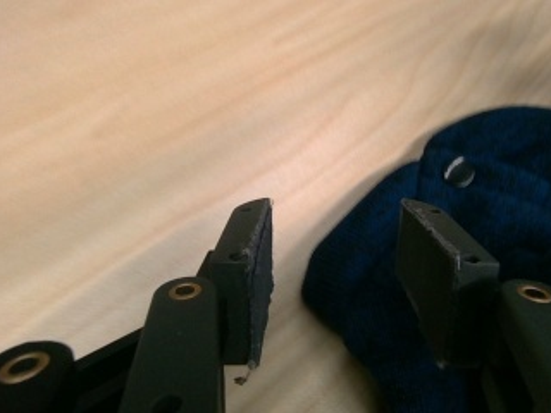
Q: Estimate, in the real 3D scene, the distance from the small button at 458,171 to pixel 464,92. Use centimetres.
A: Around 7.0cm.
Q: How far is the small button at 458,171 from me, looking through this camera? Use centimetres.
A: Around 15.7cm.
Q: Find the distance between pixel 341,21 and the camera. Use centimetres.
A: Around 21.2cm.
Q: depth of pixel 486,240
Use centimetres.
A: Around 14.0cm.
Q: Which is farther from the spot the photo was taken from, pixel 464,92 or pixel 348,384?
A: Pixel 464,92.
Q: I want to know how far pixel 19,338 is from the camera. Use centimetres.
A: Around 12.4cm.
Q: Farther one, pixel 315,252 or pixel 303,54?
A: Pixel 303,54.
